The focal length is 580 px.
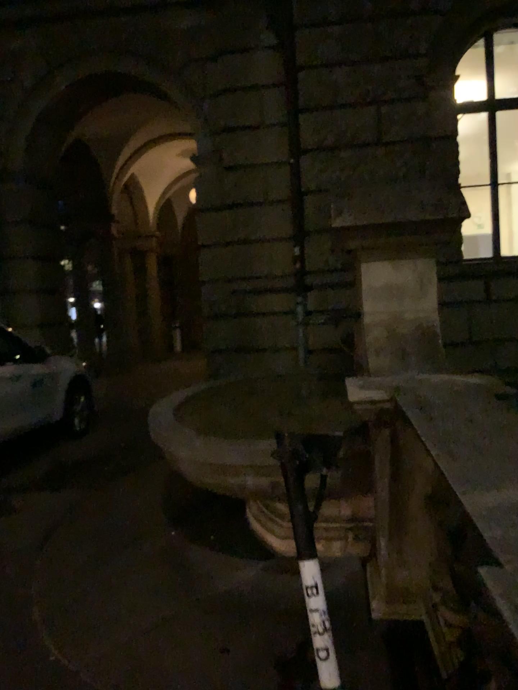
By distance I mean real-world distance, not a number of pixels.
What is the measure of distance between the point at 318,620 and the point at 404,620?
128cm

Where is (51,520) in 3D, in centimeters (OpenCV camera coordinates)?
(-147, 130, 412)

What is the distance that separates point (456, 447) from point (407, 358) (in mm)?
1598

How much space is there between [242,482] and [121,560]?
44.7 inches

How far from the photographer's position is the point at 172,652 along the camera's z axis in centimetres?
247

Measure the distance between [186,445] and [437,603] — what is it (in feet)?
4.70

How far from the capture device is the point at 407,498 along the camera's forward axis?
2.45m

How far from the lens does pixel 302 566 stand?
1.36 m

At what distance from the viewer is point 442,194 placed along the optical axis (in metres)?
3.29

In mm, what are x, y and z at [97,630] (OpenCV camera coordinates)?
(-741, 1354, 2670)

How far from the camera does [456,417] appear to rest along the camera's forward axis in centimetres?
187

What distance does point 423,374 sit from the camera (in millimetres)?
2648

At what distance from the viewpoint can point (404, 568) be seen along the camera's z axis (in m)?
2.44

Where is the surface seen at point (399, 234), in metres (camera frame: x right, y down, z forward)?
(0.78, -0.57, 3.18)

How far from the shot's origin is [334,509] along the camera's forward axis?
3277 mm

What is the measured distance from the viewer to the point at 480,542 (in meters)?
1.82

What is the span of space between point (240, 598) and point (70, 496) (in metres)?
2.23

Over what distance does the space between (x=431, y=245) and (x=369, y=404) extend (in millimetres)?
1121
